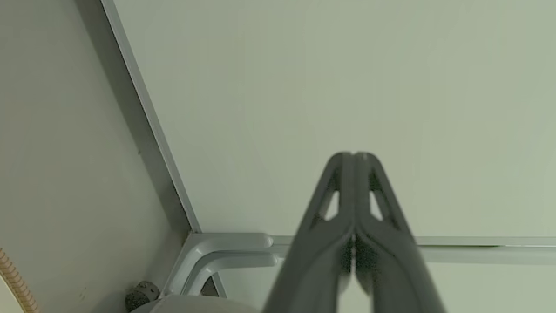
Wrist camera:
Where along the depth axis is pixel <384, 132>, counting from the camera? In m, please. Round it. Leave out the unit. Answer: 0.75
From the viewpoint of this shot, is pixel <47, 168> under 0.4m away? Answer: No
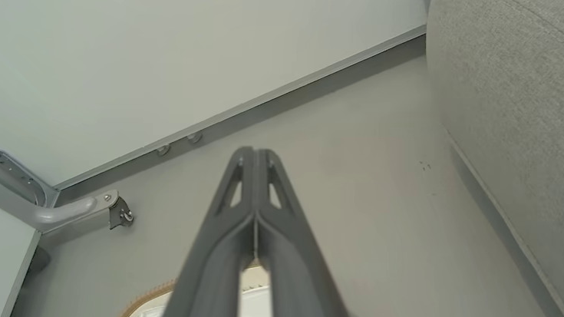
Where along the depth axis is pixel <494, 77>, counting from the camera? In m, please. Round it. Leave out the unit. Answer: 0.33
From the viewpoint of this shot, is pixel <485, 24> under 0.68m away? Answer: Yes
